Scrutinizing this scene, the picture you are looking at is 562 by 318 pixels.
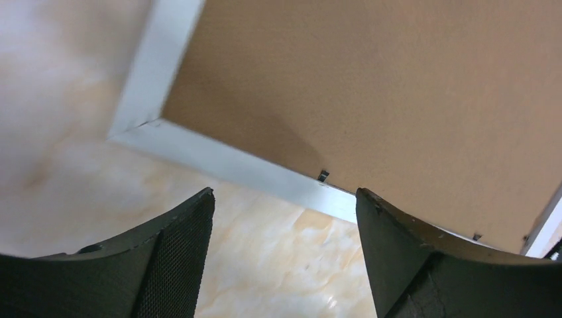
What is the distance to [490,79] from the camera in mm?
213

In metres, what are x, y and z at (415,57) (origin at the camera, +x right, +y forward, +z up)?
(0.088, 0.191, 0.068)

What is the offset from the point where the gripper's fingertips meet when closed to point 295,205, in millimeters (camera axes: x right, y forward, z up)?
(7, 51, -13)

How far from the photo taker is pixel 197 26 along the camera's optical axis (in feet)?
0.50

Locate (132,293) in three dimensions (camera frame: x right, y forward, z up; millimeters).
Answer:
(-38, 70, -33)

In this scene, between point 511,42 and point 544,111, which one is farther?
point 544,111

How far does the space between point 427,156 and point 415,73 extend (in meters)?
0.06

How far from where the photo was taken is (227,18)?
6.14 inches

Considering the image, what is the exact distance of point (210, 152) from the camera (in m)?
0.17

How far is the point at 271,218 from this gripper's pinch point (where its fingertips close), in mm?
55

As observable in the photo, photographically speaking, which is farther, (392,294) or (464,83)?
(464,83)

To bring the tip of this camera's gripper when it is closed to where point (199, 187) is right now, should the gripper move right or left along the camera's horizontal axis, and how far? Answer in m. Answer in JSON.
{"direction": "left", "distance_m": 0.054}

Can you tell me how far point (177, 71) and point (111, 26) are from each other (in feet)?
0.12

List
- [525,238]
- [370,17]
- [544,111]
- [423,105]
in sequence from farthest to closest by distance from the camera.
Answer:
[525,238] > [544,111] > [423,105] > [370,17]

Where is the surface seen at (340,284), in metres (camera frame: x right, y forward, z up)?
(0.045, 0.230, -0.101)

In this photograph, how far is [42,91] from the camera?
144 mm

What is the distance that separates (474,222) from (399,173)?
98 mm

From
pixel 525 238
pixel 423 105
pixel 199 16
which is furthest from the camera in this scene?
pixel 525 238

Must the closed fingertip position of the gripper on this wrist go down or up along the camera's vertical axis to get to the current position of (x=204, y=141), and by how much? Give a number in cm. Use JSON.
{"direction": "up", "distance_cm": 3.0}

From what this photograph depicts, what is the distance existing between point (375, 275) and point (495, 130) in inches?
7.27

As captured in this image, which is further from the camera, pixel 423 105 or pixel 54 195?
pixel 423 105

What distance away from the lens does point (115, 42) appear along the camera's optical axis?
0.15 m

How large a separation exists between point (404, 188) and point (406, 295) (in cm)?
14.2

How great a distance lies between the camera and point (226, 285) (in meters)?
0.20

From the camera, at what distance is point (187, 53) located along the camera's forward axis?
0.16m

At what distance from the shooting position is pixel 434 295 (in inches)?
2.80

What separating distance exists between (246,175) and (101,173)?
3.27 inches
